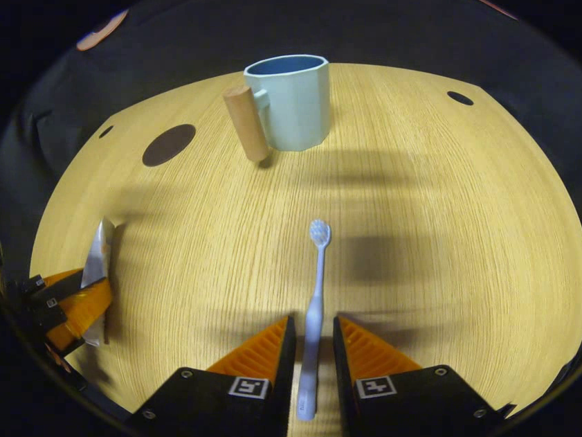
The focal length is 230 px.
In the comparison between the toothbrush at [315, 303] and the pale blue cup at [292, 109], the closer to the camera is the toothbrush.
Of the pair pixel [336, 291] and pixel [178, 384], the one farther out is pixel [336, 291].
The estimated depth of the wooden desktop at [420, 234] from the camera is 7 in.
